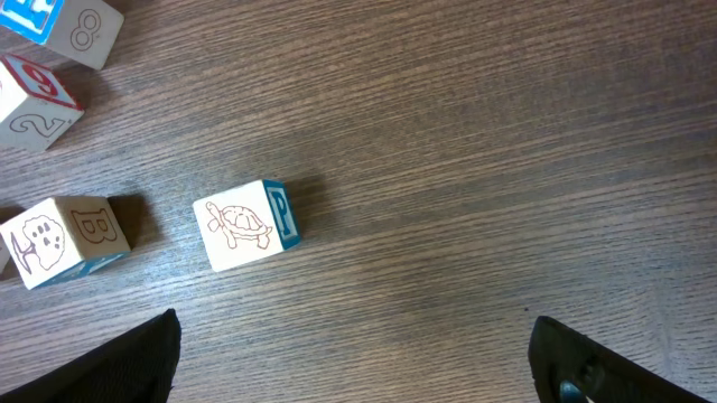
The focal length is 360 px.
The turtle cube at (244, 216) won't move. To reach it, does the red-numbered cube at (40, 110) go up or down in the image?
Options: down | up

down

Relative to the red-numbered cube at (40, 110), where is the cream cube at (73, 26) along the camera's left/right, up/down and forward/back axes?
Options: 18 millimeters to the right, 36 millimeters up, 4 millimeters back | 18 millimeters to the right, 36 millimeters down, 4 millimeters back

18 millimeters to the right, 36 millimeters up, 4 millimeters back

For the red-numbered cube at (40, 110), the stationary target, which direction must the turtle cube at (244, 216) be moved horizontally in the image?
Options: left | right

left

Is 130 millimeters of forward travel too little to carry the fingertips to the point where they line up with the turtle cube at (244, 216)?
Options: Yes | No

No

